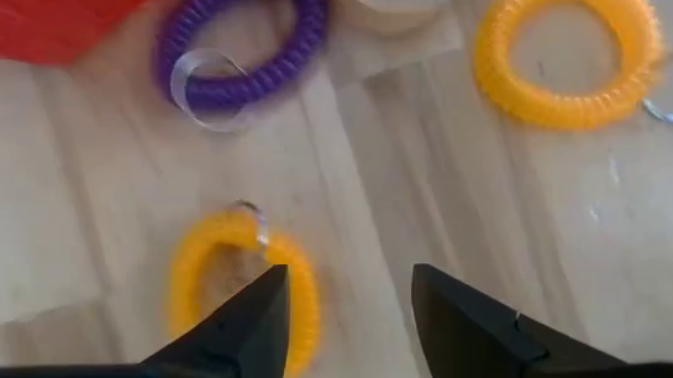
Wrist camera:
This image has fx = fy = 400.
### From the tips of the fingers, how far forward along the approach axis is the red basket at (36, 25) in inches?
0.8

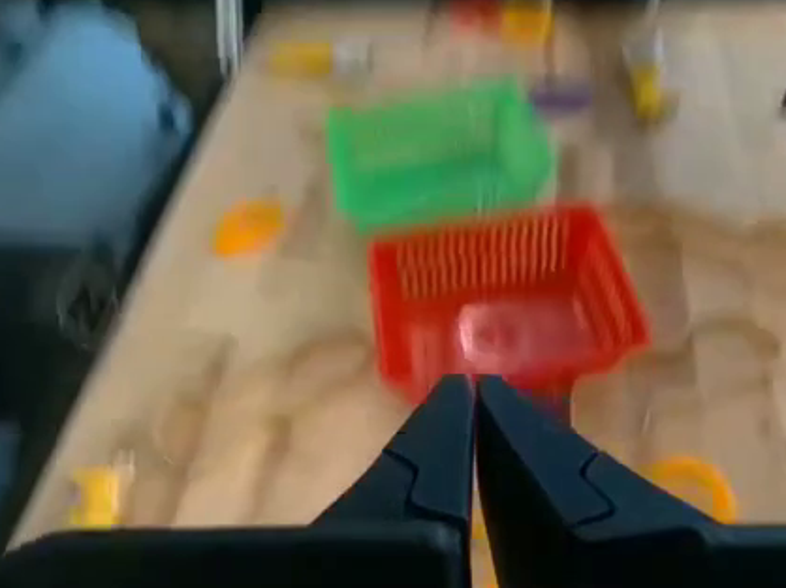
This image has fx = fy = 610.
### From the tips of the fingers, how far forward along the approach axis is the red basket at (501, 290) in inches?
11.9

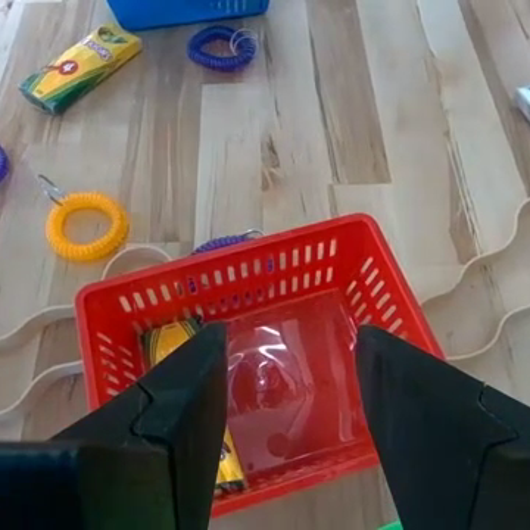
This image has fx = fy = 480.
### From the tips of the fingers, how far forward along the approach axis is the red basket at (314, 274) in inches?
6.1

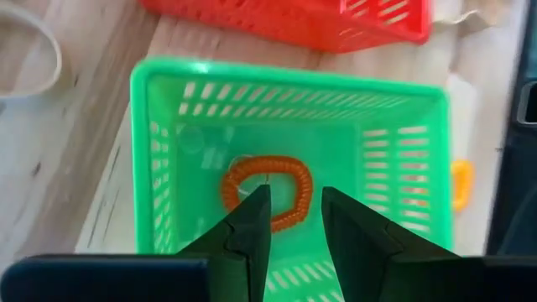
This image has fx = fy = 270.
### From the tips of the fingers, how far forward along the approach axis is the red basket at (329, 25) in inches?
1.8

